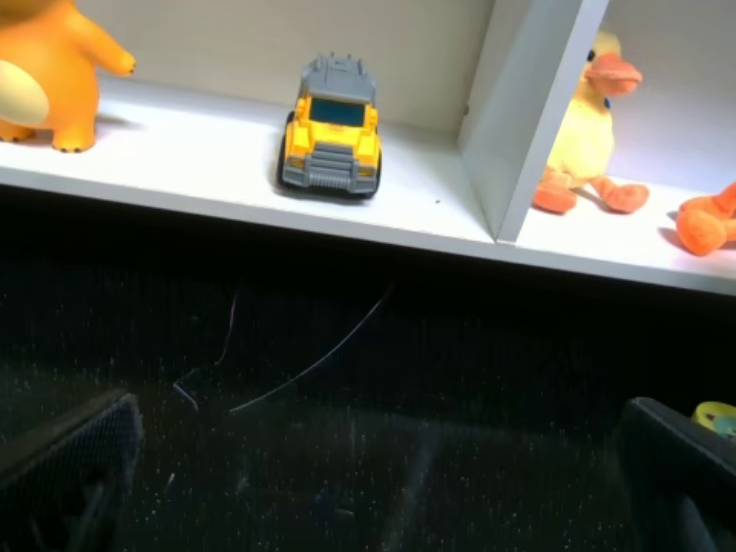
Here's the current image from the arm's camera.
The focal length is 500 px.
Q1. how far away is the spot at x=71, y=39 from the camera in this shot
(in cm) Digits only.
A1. 27.8

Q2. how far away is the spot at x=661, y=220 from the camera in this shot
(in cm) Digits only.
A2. 39.4

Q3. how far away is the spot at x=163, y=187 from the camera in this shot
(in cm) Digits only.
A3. 29.2

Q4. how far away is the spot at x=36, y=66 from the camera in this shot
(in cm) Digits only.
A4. 27.2

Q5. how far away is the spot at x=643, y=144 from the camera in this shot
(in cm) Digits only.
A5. 44.4

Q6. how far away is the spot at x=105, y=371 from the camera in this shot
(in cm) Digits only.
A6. 28.3

